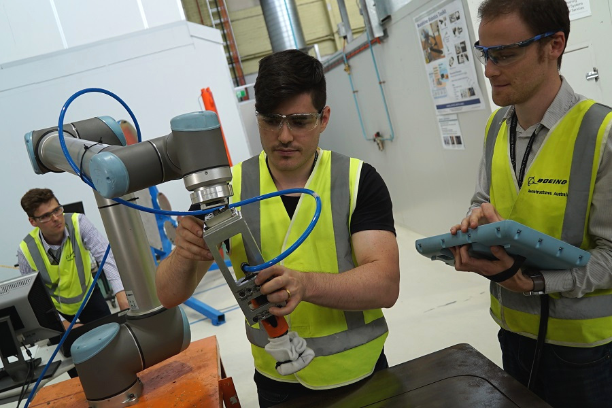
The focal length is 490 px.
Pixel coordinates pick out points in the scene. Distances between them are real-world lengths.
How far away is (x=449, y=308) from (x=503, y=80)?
224 cm

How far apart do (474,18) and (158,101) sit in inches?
139

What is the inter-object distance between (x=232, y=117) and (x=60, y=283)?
290cm

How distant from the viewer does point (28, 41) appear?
5.12 metres

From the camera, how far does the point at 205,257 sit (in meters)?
1.05

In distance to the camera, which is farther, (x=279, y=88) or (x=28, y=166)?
(x=28, y=166)

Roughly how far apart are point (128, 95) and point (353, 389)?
4787 millimetres

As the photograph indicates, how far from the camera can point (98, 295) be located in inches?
125

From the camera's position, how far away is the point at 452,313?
3076mm

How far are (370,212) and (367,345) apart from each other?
31 cm

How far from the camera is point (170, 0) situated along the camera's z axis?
5.21 m

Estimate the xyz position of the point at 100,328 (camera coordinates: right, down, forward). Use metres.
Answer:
(-0.55, 0.34, 1.33)

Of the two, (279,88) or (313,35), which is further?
(313,35)

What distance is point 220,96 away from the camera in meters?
5.39

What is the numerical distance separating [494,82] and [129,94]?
15.3 feet

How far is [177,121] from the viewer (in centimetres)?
85

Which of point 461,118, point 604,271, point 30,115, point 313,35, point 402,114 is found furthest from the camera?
point 313,35

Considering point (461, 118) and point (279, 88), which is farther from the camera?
point (461, 118)

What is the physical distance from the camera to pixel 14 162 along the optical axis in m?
5.11

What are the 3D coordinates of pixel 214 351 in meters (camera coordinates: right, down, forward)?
(-0.30, 0.48, 1.61)

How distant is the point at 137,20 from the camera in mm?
5230

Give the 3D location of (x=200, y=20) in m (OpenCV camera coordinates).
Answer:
(-1.84, -3.20, 8.59)

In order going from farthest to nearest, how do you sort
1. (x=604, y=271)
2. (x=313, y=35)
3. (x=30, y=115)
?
(x=313, y=35)
(x=30, y=115)
(x=604, y=271)
